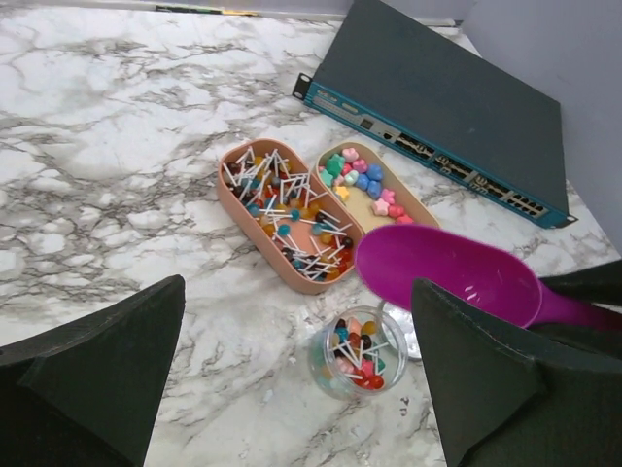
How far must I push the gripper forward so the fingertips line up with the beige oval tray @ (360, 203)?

27.9 cm

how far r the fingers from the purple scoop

12.0 cm

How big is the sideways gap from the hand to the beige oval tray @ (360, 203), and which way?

right by 6.8 cm

